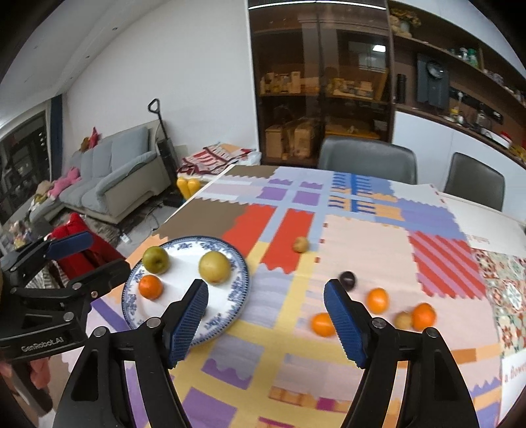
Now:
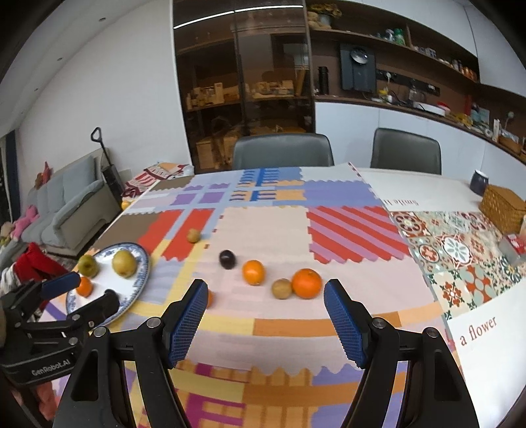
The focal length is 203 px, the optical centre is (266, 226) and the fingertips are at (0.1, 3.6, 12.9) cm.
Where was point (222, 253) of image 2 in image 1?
[344, 274]
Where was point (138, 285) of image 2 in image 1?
[238, 300]
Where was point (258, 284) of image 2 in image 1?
[378, 313]
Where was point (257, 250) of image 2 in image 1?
[370, 272]
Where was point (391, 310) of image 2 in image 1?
[471, 347]
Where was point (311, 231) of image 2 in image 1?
[416, 259]
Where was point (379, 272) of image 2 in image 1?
[467, 310]
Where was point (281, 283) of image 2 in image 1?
[406, 317]
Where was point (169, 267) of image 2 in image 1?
[274, 279]
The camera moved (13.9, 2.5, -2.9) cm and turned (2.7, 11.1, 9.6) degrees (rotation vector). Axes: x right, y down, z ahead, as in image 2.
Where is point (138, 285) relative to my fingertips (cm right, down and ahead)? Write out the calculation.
Match in image 1: (238, 300)
Lens distortion: too large to triangulate
Depth ≈ 27.3 cm
Right of the camera ≈ -20.7 cm
Down from the camera ≈ 9.6 cm
From the fingertips = (right, down, depth) - fingertips = (-20.7, 9.6, 27.3) - (0.1, 3.6, 12.9) = (-20.8, 6.0, 14.4) cm
Between the fingers? no
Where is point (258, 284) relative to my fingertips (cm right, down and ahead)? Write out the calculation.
Match in image 1: (378, 313)
Lens distortion: too large to triangulate
Depth ≈ 28.5 cm
Right of the camera ≈ -1.2 cm
Down from the camera ≈ 8.4 cm
From the fingertips = (right, down, depth) - fingertips = (-1.2, 8.4, 28.5) - (0.1, 3.6, 12.9) = (-1.3, 4.8, 15.6) cm
Between the fingers? no
